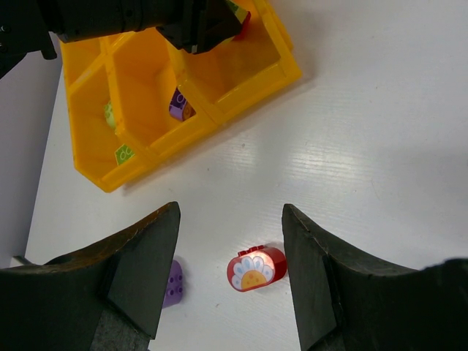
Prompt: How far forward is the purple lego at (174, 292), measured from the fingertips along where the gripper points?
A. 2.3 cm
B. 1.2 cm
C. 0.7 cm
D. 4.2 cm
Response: D

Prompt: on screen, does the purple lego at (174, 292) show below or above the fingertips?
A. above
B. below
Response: B

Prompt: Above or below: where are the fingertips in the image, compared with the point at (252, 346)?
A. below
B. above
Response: B

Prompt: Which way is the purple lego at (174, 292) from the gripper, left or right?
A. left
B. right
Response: A

